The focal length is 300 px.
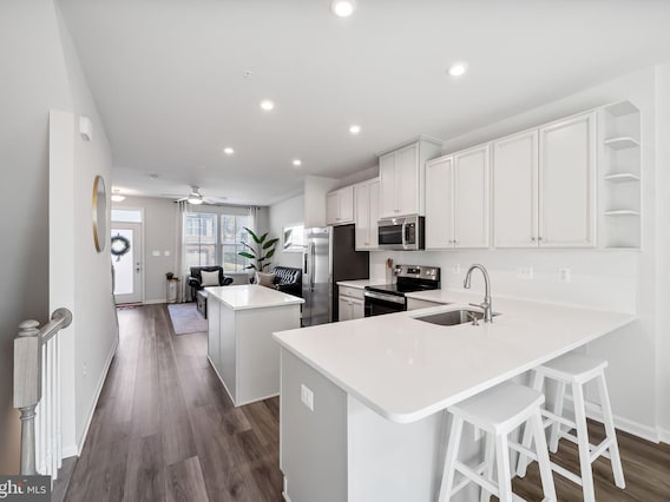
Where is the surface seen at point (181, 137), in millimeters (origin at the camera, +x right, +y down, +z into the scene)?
(-1784, -1327, 3593)

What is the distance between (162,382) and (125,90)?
276 centimetres

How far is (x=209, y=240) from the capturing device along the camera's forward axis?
8601 millimetres

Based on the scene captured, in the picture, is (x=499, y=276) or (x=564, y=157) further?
(x=499, y=276)

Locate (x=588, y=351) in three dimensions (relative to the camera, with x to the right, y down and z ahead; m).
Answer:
(2.08, 0.83, 2.38)

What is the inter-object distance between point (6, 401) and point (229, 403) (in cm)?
161

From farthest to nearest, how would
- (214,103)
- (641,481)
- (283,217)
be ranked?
(283,217) > (214,103) > (641,481)

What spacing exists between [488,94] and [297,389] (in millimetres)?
2656

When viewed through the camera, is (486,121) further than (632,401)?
Yes

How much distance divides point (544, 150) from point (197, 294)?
22.3 feet

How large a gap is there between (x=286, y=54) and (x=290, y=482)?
8.41 feet

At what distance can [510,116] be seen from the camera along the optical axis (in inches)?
112

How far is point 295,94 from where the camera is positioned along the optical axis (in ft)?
8.36

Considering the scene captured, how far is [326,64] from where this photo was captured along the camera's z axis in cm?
211

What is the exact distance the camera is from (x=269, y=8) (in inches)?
64.4

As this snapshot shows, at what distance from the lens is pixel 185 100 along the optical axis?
2.71 m

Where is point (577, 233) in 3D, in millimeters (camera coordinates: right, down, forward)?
(1826, -128, 2187)

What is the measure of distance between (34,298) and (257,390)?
1837 mm

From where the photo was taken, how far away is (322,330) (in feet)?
5.71

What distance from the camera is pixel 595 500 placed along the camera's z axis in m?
1.59

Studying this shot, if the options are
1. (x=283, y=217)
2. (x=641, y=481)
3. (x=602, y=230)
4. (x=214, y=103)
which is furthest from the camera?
(x=283, y=217)

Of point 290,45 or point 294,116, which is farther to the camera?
point 294,116

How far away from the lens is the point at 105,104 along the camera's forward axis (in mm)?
2813
